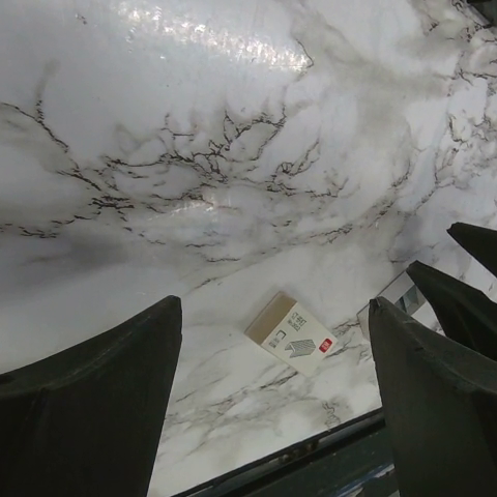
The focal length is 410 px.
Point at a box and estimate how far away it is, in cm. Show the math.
Position in the image: (286, 330)
Endpoints: (276, 355), (310, 314)
Span in pixels = √((310 - 276)² + (355 - 314)²) = 53 px
Physical span ≈ 2.9 cm
Distance = focal length · physical span / span in pixels = 410 · 2.9 / 53 = 22.4 cm
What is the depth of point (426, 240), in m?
0.296
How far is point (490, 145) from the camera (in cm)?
29.6
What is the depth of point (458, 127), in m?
0.263
